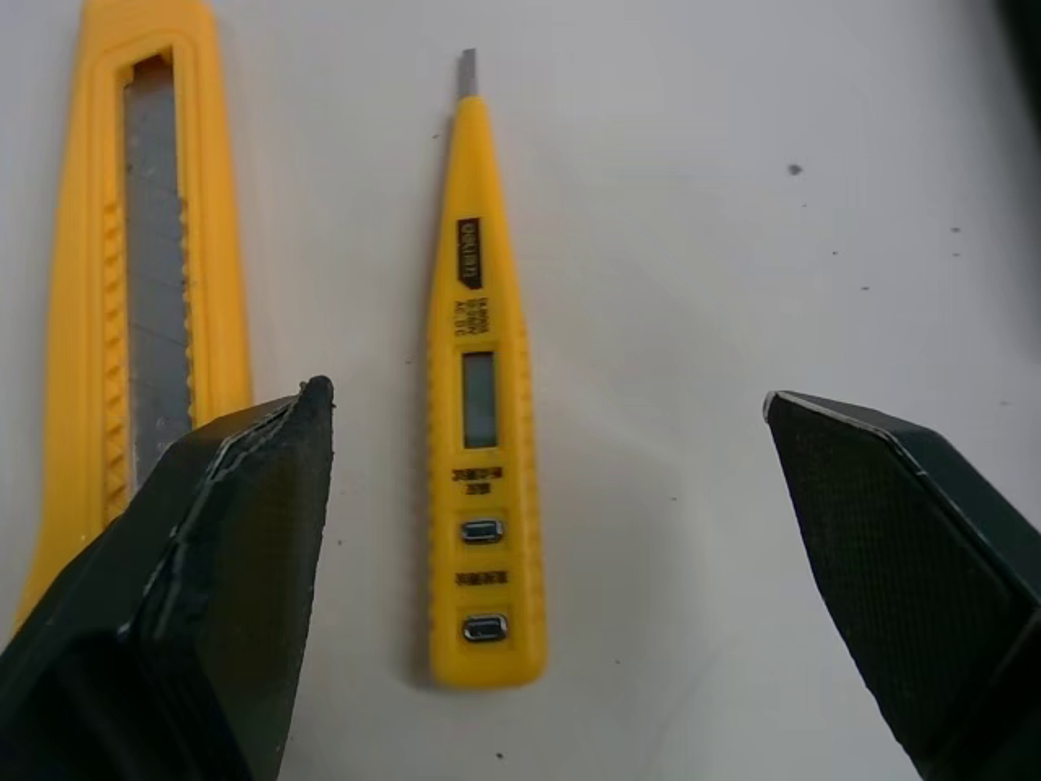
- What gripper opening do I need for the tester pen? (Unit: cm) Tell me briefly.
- Somewhere near 1.8 cm.
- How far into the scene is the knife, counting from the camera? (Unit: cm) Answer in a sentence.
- The knife sits about 11.8 cm away.
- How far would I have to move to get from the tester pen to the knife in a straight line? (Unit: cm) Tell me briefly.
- Around 6.5 cm, point to point.
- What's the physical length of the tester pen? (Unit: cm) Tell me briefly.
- 11.2 cm, roughly.
